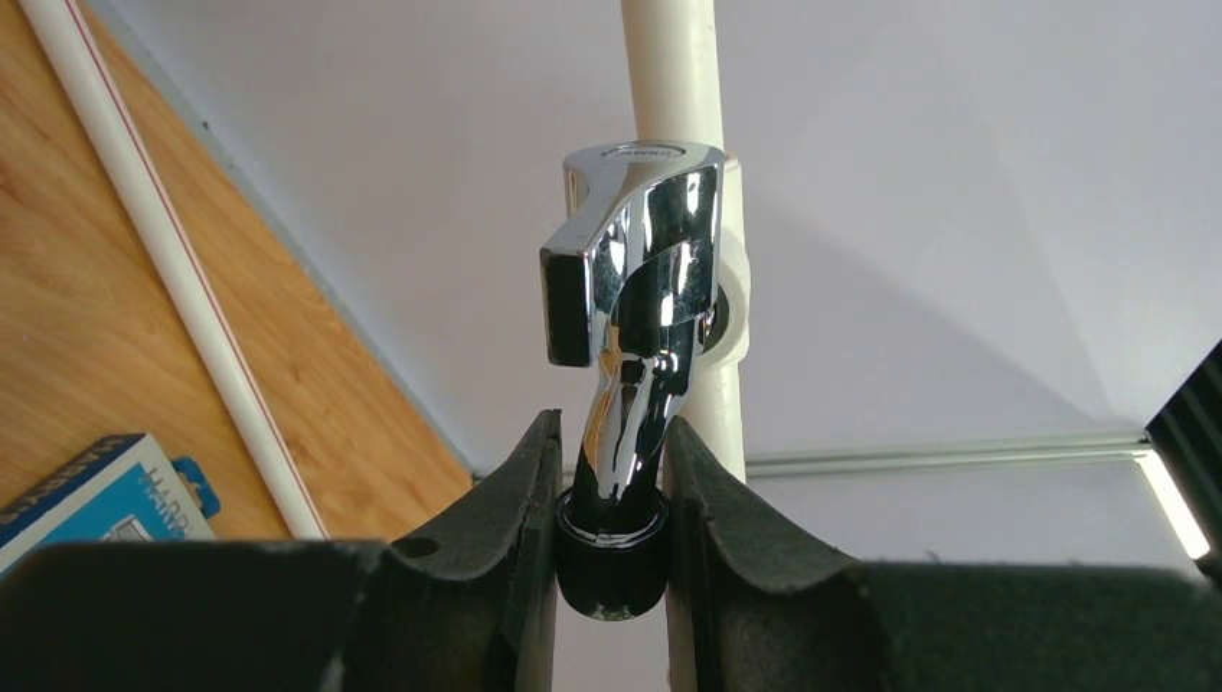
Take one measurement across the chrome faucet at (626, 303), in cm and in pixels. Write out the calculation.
Physical size ≈ 7.8 cm
Endpoints: (612, 550), (636, 143)
Size in pixels = sqrt((636 - 612)^2 + (550 - 143)^2) = 408 px
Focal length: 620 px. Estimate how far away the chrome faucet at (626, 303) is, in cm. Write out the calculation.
Depth = focal length * physical size / size in pixels = 620 * 7.8 / 408 = 11.9 cm
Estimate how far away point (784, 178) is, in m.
0.55
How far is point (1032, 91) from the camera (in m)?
0.48
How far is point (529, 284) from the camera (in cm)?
64.9
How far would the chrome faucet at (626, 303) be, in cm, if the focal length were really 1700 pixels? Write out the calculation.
Depth = focal length * physical size / size in pixels = 1700 * 7.8 / 408 = 32.5 cm
